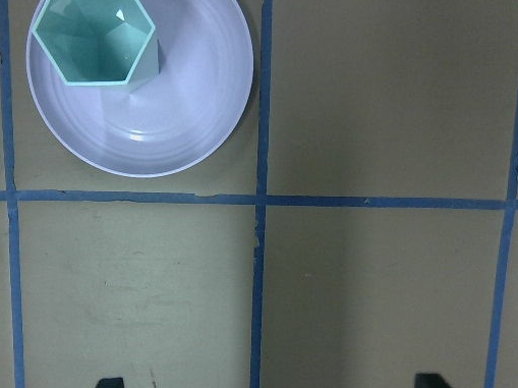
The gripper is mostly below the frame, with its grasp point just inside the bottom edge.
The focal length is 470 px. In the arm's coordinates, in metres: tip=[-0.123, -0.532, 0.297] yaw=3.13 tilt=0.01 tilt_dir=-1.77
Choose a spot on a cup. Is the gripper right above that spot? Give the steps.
Cup: pixel (95, 26)
Where the gripper would land: (244, 244)
Offset right in the picture ≈ -0.126 m
Offset up in the picture ≈ 0.198 m
Picture right, in the arm's axes = (cos(yaw), sin(yaw)) = (cos(3.13), sin(3.13)) = (-1.000, 0.012)
Picture up, in the arm's axes = (-sin(yaw), cos(yaw)) = (-0.012, -1.000)
Move = offset right · picture right + offset up · picture up = -0.126 · (-1.000, 0.012) + 0.198 · (-0.012, -1.000) = (0.124, -0.200) m
Goal = tip + move = (-0.123, -0.532) + (0.124, -0.200) = (0.001, -0.732) m
Length of the move = √(0.124² + (-0.200)²) = 0.235 m
Lined up (within 0.02 m)? 0.235 ≥ 0.02, so no
